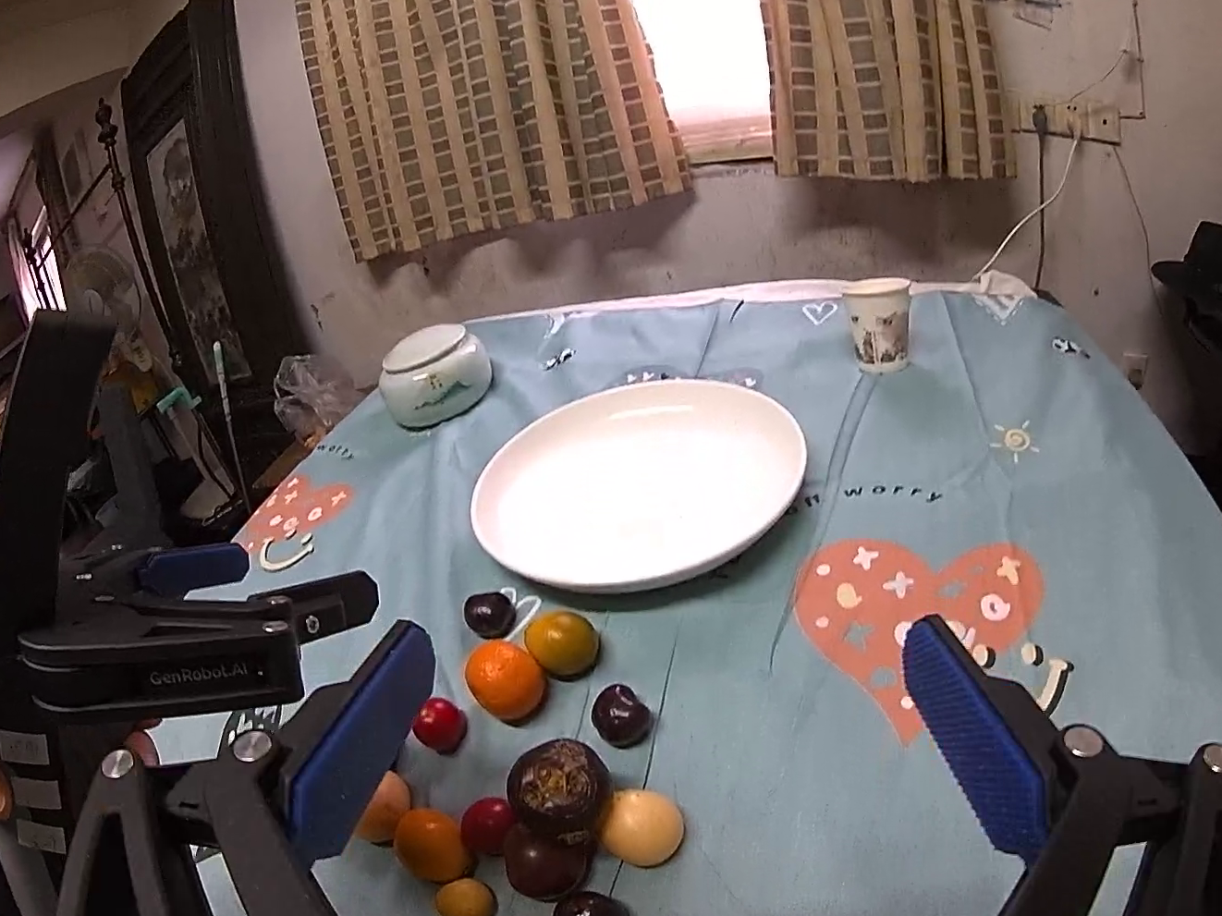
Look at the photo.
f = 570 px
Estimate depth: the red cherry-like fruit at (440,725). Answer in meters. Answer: Looks like 0.271 m.
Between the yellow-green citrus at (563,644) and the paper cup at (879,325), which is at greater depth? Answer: the paper cup
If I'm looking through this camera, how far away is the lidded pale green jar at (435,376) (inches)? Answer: Roughly 22.7 in from the viewpoint.
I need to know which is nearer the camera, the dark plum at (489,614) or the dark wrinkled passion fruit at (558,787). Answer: The dark wrinkled passion fruit is closer to the camera.
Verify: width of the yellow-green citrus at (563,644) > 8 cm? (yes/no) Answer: No.
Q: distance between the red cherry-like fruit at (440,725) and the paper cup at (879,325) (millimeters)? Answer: They're about 477 mm apart.
